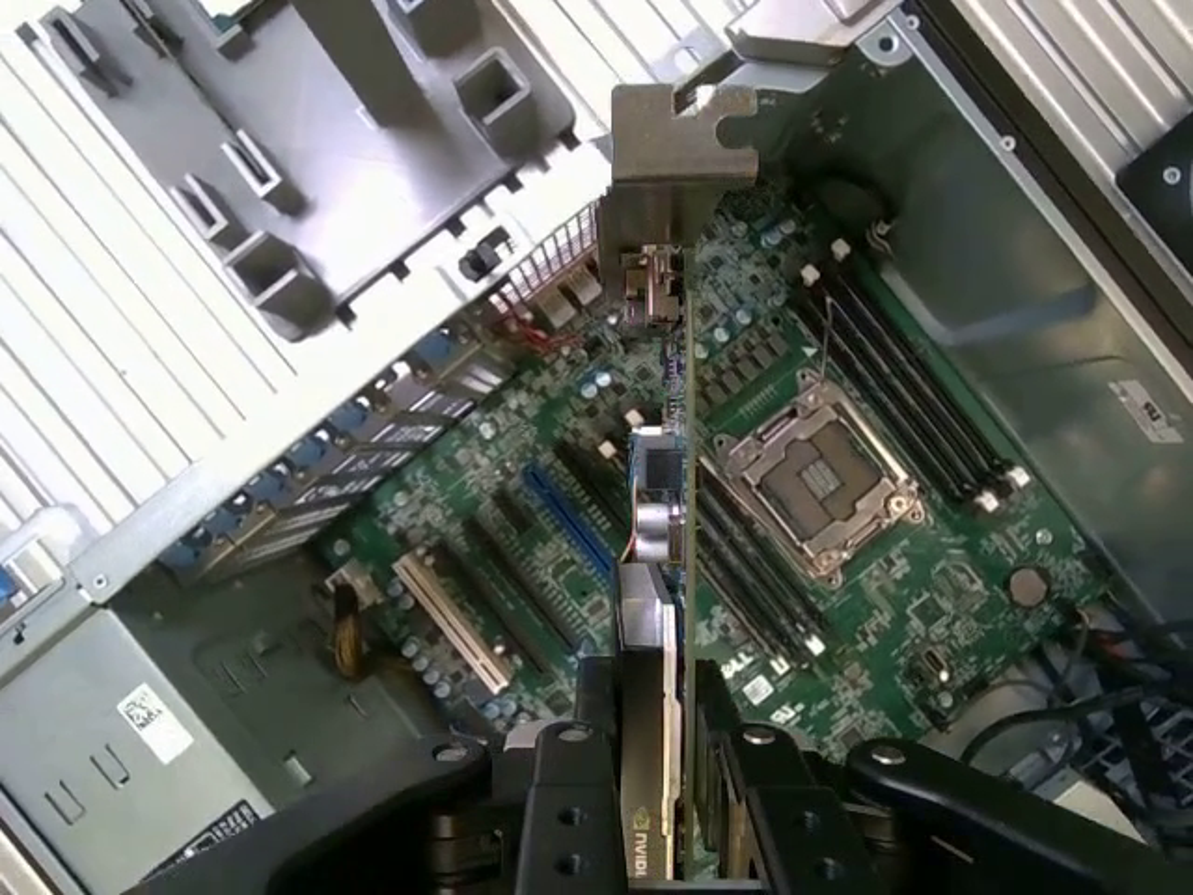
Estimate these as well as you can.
- Give me the width of the processor socket at <813, 474>, please.
- 8 centimetres
- How far does the camera sit from the motherboard at <888, 558>?
- 39 centimetres
- How much distance separates the camera from the processor socket at <813, 474>?
- 39 centimetres
